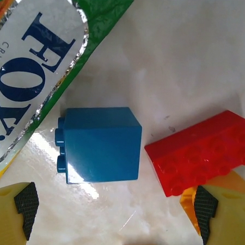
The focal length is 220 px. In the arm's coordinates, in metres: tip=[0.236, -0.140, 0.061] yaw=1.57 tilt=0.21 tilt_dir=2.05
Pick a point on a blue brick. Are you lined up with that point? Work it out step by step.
Blue brick: pixel (101, 145)
Going straight down, the gripper lands at: (109, 169)
Offset right in the image ≈ -0.005 m
Offset up in the image ≈ 0.015 m
Image right, in the arm's axes = (cos(yaw), sin(yaw)) = (cos(1.57), sin(1.57)) = (0.001, 1.000)
Image up, in the arm's axes = (-sin(yaw), cos(yaw)) = (-1.000, 0.001)
Move = offset right × image right + offset up × image up = -0.005 × (0.001, 1.000) + 0.015 × (-1.000, 0.001) = (-0.015, -0.005) m
Target = tip + move = (0.236, -0.140) + (-0.015, -0.005) = (0.221, -0.145) m
Length of the move = √((-0.015)² + (-0.005)²) = 0.016 m
Lined up (within 0.02 m)? 0.016 < 0.02, so yes
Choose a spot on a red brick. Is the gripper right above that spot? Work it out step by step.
Red brick: pixel (200, 153)
Going straight down, the gripper lands at: (109, 169)
Offset right in the image ≈ 0.057 m
Offset up in the image ≈ -0.002 m
Image right, in the arm's axes = (cos(yaw), sin(yaw)) = (cos(1.57), sin(1.57)) = (0.001, 1.000)
Image up, in the arm's axes = (-sin(yaw), cos(yaw)) = (-1.000, 0.001)
Move = offset right × image right + offset up × image up = 0.057 × (0.001, 1.000) + (-0.002) × (-1.000, 0.001) = (0.002, 0.057) m
Target = tip + move = (0.236, -0.140) + (0.002, 0.057) = (0.238, -0.083) m
Length of the move = √(0.002² + 0.057²) = 0.057 m
Lined up (within 0.02 m)? 0.057 ≥ 0.02, so no
